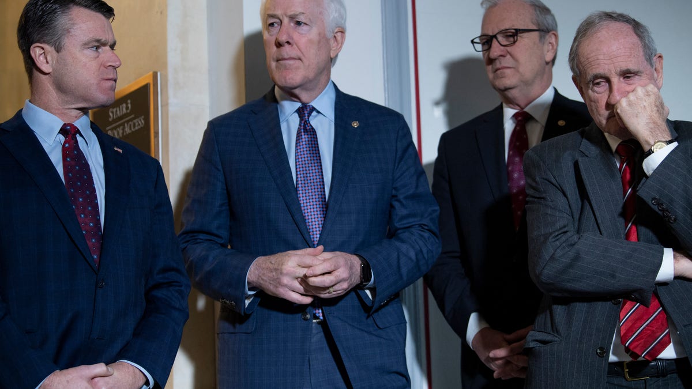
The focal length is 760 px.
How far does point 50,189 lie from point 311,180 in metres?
0.94

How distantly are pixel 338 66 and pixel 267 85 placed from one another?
0.39 metres

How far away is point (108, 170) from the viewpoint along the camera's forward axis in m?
2.43

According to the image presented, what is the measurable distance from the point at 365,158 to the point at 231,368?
0.90 meters

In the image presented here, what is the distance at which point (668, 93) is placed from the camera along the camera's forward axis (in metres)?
3.83

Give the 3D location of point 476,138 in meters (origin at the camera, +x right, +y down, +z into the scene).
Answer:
(0.56, -0.24, 3.26)

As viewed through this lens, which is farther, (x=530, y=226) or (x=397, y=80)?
(x=397, y=80)

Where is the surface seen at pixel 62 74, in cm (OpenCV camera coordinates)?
(-87, -37, 235)

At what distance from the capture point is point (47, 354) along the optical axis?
2.09 metres

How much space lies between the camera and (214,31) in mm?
3666

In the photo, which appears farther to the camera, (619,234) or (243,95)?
(243,95)

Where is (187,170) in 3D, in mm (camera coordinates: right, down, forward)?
(-724, -108, 3496)

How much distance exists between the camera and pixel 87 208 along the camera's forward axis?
231 centimetres

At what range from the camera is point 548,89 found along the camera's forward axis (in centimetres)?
331

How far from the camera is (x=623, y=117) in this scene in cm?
231

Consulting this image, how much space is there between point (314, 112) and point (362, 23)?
3.07 feet

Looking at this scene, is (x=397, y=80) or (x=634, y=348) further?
(x=397, y=80)

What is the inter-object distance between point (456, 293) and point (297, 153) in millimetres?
861

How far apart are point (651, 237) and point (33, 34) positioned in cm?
200

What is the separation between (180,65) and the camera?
3.61 meters

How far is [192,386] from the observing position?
3371 millimetres

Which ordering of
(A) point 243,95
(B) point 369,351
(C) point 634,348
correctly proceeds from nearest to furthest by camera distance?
(C) point 634,348, (B) point 369,351, (A) point 243,95

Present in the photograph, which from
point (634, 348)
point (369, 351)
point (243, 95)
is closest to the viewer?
point (634, 348)
